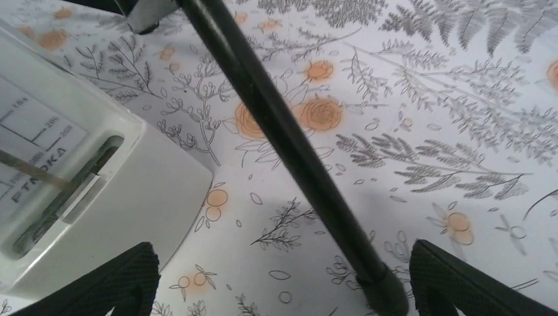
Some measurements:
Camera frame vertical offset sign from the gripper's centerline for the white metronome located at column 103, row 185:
up
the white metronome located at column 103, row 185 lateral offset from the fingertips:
7.2 cm left
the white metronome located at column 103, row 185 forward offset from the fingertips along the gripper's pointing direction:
2.2 cm
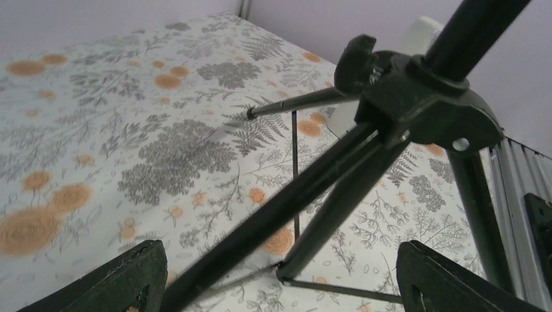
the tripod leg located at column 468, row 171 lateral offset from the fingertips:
8.8 cm right
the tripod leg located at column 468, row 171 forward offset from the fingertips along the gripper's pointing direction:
4.6 cm
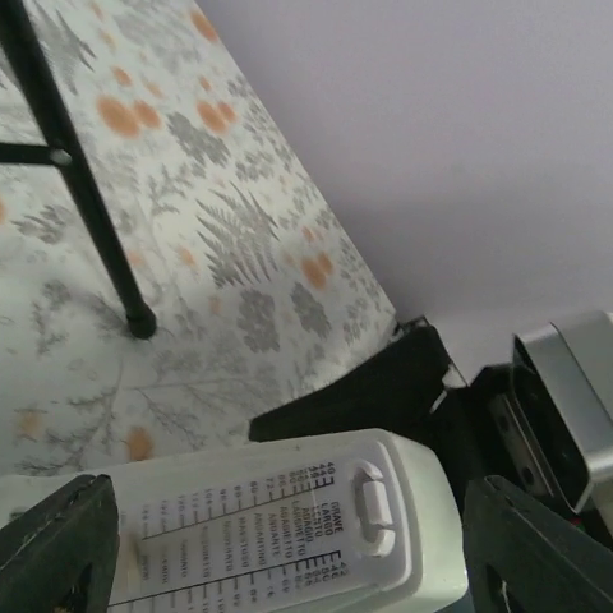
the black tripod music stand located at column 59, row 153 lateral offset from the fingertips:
9.2 cm left
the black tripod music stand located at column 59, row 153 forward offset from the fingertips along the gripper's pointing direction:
14.9 cm
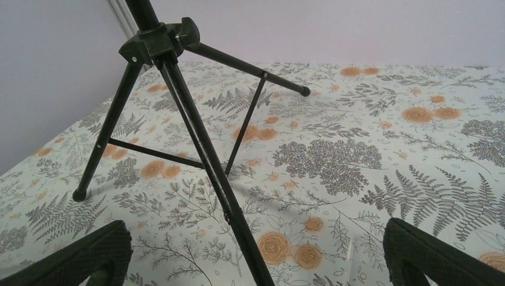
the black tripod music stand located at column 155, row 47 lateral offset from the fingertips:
8.8 cm left
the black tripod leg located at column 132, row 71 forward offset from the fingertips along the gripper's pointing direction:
18.5 cm
